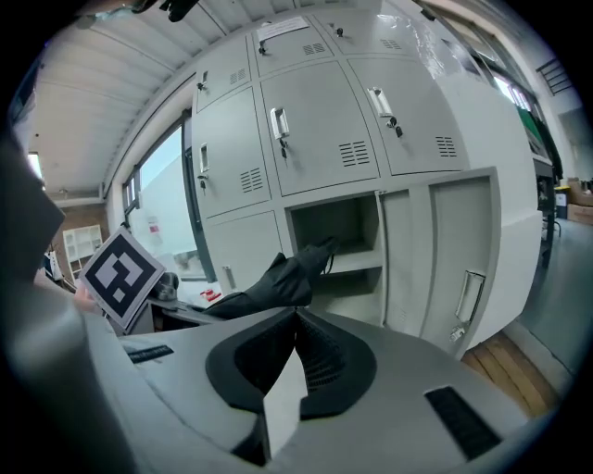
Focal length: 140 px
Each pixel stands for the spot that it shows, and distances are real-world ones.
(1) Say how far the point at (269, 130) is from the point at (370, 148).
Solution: Approximately 27.8 cm.
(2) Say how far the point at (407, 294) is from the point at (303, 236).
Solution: Approximately 57.2 cm.
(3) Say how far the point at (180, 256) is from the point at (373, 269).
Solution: Approximately 212.5 cm.
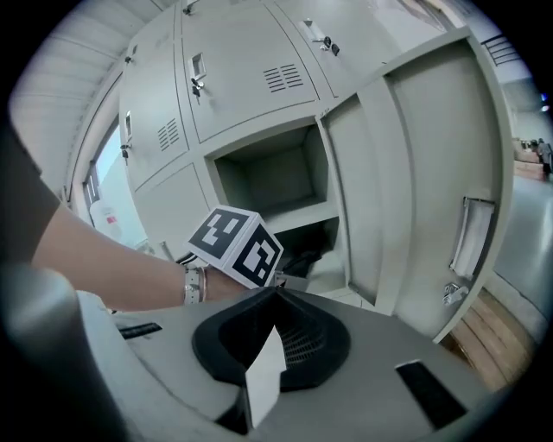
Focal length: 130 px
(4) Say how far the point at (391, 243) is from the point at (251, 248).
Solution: Approximately 19.9 cm.
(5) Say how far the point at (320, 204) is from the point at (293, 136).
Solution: Approximately 24.3 cm.
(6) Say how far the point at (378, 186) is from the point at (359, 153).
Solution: Approximately 5.9 cm.
